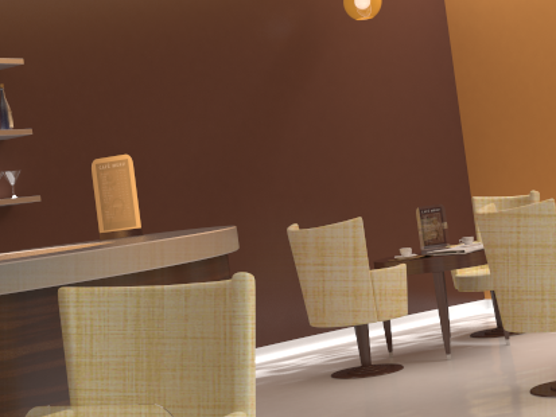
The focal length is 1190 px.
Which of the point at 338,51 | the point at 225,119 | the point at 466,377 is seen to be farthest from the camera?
the point at 338,51

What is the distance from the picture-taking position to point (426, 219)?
8.31 meters

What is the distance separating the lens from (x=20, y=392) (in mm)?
3911

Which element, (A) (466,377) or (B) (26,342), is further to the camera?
(A) (466,377)

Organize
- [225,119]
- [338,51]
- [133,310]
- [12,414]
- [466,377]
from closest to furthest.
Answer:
[133,310] < [12,414] < [466,377] < [225,119] < [338,51]

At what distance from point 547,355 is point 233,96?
3137 mm

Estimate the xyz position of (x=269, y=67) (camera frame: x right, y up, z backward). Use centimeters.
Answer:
(-6, 111, -934)

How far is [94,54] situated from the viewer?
326 inches

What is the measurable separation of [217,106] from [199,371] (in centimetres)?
581

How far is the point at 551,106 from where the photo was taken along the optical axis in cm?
942

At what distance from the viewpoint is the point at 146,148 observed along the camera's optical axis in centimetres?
854

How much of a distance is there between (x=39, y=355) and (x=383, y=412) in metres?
2.82

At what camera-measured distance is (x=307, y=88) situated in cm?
955

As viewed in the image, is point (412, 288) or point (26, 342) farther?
point (412, 288)

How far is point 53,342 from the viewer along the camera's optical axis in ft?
13.1

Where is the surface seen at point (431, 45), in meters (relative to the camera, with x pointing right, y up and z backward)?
(1.33, 1.42, -10.27)

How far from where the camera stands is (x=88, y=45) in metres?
8.25

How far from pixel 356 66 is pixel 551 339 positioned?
9.57ft

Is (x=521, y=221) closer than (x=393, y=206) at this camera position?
Yes

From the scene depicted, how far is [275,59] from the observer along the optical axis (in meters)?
9.38

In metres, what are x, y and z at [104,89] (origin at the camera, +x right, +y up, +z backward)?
(-1.21, 0.83, -8.32)

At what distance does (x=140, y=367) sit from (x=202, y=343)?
22 centimetres

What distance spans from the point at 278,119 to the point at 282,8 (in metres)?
0.89
